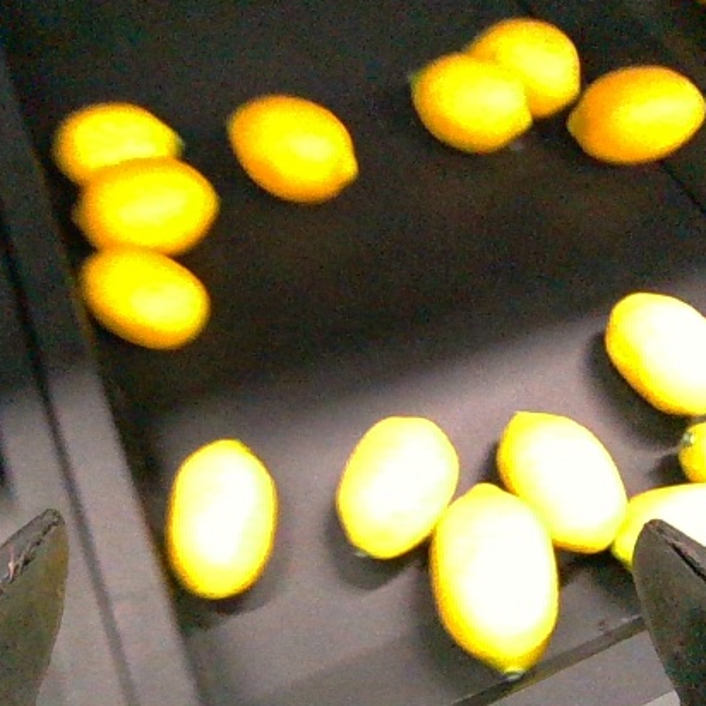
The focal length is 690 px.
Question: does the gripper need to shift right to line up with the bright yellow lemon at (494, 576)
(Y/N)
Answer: Y

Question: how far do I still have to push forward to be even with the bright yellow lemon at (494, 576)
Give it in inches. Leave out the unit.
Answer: 5.8

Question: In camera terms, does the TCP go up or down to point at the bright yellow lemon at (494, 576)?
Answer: down

